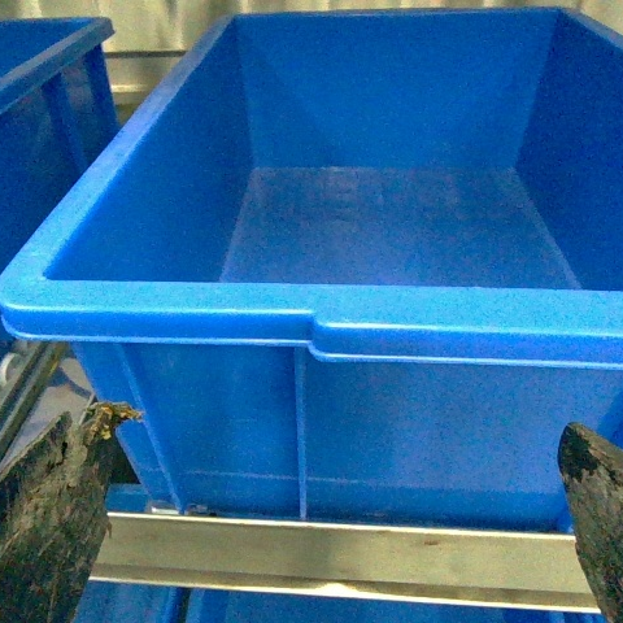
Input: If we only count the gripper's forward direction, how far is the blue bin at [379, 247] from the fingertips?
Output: 39.6 centimetres from the fingertips.
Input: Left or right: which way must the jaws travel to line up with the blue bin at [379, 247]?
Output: The answer is right.
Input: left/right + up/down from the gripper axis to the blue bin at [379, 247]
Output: Move the gripper 7.4 centimetres to the right and 12.5 centimetres down.
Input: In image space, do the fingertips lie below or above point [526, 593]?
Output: In the photo, the fingertips are above point [526, 593].
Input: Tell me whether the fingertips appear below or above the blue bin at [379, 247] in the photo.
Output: In the photo, the fingertips are below the blue bin at [379, 247].
